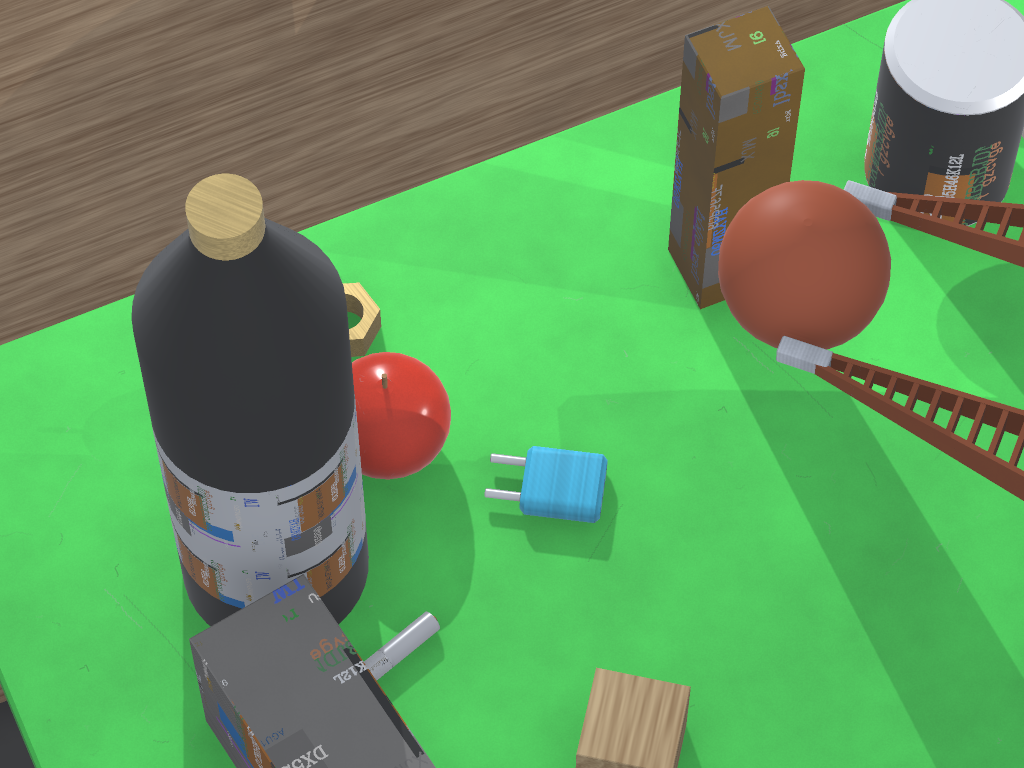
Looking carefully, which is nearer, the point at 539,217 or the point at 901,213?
the point at 901,213

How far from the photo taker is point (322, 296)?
4.239 ft

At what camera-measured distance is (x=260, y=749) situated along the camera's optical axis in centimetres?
136.9

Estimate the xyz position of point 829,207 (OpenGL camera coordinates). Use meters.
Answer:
(0.120, 0.067, -1.213)

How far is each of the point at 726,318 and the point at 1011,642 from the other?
0.711 ft

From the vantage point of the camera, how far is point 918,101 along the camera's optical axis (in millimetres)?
1513

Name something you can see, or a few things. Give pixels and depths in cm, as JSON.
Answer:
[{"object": "battery", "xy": [402, 645], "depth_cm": 147.8}, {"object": "can", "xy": [948, 101], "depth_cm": 150.8}]

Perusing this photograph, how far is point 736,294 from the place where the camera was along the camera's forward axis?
4.009 feet

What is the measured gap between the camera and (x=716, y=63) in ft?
4.69

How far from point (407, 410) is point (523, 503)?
0.07 m

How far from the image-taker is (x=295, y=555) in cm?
141.1

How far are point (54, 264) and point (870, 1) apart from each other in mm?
570

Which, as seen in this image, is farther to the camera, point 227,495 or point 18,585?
point 18,585

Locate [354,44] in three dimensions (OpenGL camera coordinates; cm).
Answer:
(-9.3, 20.1, -189.8)

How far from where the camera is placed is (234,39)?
1842 millimetres

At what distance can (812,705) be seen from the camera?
4.836 feet

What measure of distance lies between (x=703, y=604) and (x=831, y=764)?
0.323 ft

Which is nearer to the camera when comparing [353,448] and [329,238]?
[353,448]
